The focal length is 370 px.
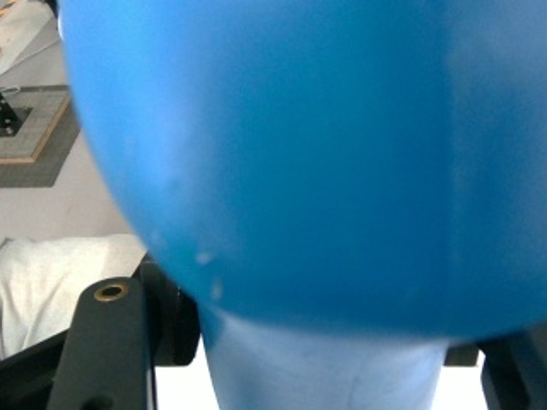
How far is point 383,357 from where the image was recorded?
0.065 metres

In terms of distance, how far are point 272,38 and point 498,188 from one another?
32mm

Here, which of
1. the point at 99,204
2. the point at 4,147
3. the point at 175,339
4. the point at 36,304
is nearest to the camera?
the point at 175,339

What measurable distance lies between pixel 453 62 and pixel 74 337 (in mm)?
71

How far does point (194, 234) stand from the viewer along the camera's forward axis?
0.166 feet

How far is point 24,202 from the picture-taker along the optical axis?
109.4 cm

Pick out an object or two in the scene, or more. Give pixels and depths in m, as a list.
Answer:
- blue bottle [349, 154]: 0.044 m

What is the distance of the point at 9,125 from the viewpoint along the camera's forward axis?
4.067ft

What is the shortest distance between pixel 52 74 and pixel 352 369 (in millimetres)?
1734

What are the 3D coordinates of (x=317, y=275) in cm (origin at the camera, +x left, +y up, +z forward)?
(-0.6, -1.0, 5.1)

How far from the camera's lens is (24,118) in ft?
4.227

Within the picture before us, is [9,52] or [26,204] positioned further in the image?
[9,52]

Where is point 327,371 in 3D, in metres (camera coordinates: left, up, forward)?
(-0.010, -0.031, 0.068)

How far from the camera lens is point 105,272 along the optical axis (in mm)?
417

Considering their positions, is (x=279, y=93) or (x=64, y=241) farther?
(x=64, y=241)

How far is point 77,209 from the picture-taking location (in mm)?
1072

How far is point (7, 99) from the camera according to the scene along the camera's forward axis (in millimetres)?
1359

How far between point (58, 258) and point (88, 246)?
3.3 cm
